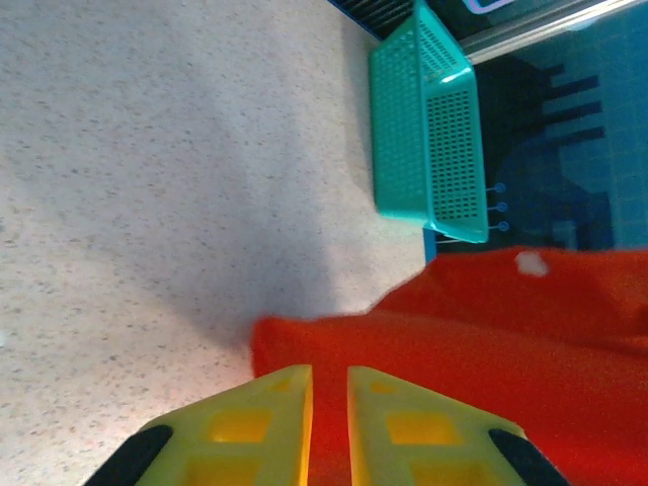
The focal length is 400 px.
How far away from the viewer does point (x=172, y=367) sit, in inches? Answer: 13.2 inches.
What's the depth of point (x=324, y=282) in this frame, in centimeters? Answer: 50.7 centimeters.
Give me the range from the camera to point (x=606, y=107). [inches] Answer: 25.0 inches.
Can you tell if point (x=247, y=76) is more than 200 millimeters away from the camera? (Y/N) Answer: Y.
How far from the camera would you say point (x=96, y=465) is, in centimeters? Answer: 28.3 centimeters.
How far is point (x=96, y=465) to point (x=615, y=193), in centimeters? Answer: 75.8 centimeters.
